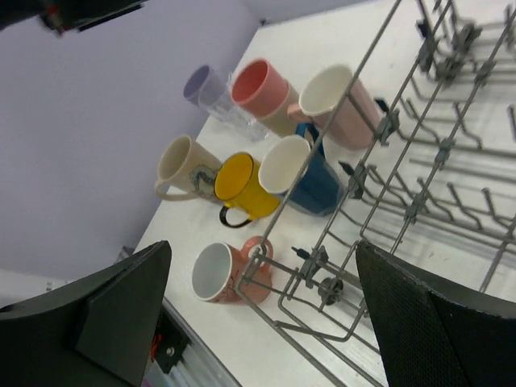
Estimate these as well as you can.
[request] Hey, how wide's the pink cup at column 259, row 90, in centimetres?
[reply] Maybe 7.0 cm.
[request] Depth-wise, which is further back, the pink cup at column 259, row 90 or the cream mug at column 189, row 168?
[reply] The cream mug.
